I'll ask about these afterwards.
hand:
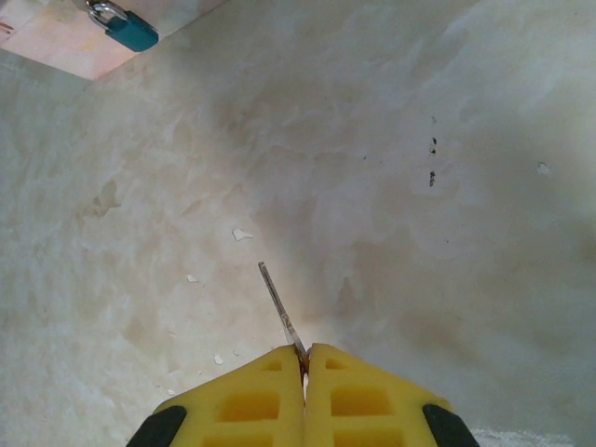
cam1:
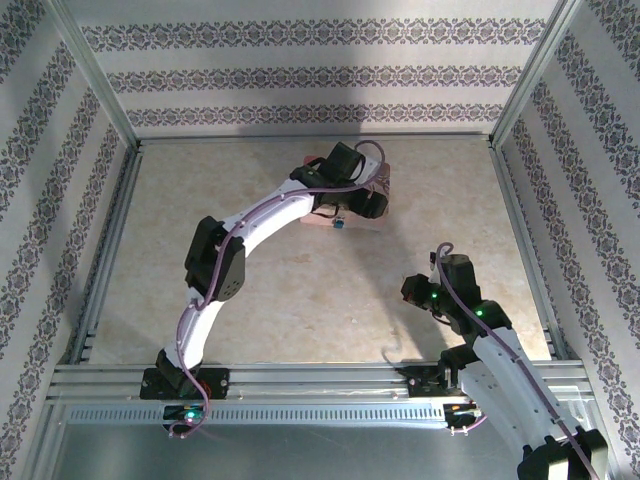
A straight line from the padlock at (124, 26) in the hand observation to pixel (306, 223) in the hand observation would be 17.9 cm long.
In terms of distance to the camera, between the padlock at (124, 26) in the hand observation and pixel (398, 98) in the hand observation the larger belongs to the padlock at (124, 26) in the hand observation.
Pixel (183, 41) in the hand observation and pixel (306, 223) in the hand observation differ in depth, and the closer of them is pixel (306, 223) in the hand observation.
